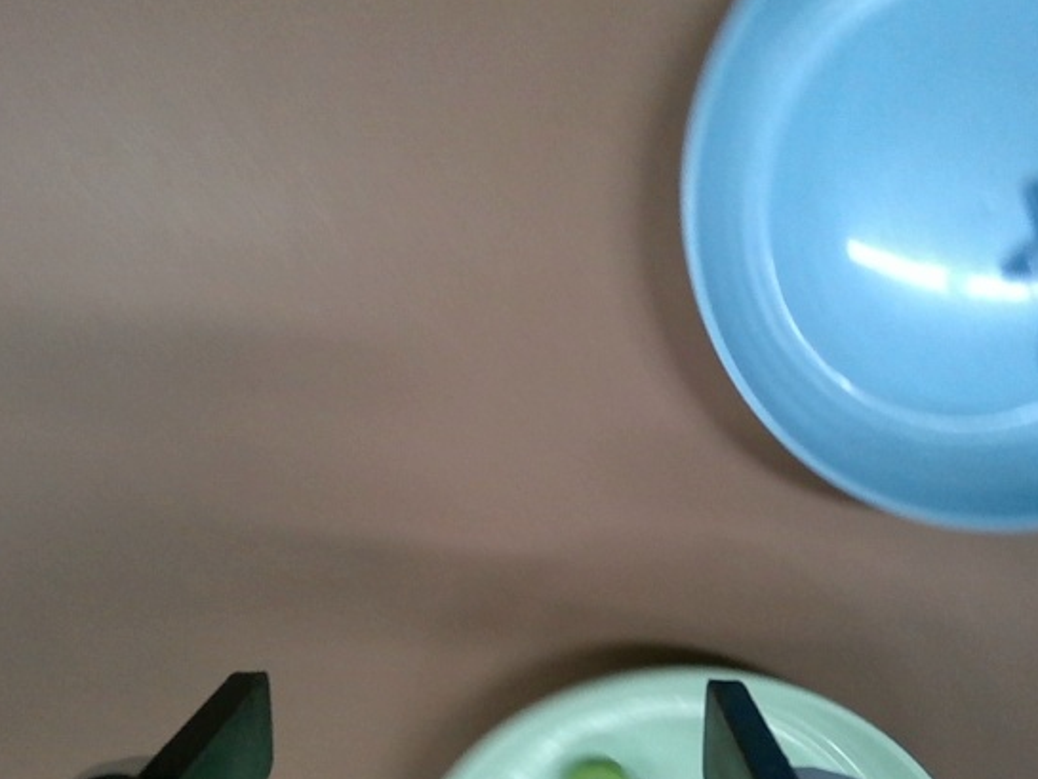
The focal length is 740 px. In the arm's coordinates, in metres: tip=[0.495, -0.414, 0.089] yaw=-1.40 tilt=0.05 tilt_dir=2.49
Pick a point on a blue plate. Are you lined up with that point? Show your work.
Blue plate: at (835, 349)
Spot straight below the gripper: (515, 579)
Gap right in the image ≈ 0.106 m
Gap up in the image ≈ 0.079 m
Image right, in the arm's axes = (cos(yaw), sin(yaw)) = (cos(-1.40), sin(-1.40)) = (0.170, -0.985)
Image up, in the arm's axes = (-sin(yaw), cos(yaw)) = (0.985, 0.170)
Move = gap right · image right + gap up · image up = 0.106 · (0.170, -0.985) + 0.079 · (0.985, 0.170) = (0.096, -0.091) m
New position = tip + move = (0.495, -0.414) + (0.096, -0.091) = (0.591, -0.505) m
Length of the move = √(0.096² + (-0.091)²) = 0.132 m
Lined up (within 0.02 m)? 0.132 ≥ 0.02, so no
